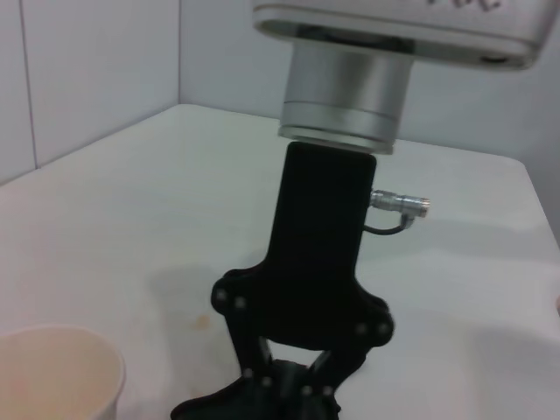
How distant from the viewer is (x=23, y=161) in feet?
1.990

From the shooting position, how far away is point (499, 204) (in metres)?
0.691

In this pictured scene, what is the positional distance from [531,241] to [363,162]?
44.1cm

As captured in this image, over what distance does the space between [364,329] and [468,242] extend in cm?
36.9

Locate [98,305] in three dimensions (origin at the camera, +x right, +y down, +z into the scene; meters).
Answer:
(-0.134, 0.072, 0.410)

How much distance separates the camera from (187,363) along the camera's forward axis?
365 millimetres

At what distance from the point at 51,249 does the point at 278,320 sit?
0.296m

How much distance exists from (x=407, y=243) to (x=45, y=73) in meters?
0.446

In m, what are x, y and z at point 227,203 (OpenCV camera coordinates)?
(-0.052, -0.010, 0.602)

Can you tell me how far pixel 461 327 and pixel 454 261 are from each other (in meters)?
0.114

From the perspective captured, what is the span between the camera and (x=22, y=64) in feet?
1.888

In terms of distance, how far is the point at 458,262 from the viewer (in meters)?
0.538

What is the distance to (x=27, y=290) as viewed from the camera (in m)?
0.417

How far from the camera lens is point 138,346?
1.229ft

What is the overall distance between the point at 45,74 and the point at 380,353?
1.572ft

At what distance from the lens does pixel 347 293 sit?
0.819ft

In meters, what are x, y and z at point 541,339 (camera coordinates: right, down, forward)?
(0.216, 0.103, 0.437)

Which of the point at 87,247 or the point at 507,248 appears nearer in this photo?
the point at 87,247

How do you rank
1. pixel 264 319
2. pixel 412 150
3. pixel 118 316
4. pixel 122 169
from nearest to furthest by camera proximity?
pixel 264 319, pixel 118 316, pixel 122 169, pixel 412 150

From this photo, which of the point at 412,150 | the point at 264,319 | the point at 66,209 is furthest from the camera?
the point at 412,150

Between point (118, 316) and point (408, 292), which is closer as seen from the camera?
point (118, 316)

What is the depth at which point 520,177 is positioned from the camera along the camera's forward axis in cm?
79.8

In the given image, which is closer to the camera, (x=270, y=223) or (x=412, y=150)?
(x=270, y=223)
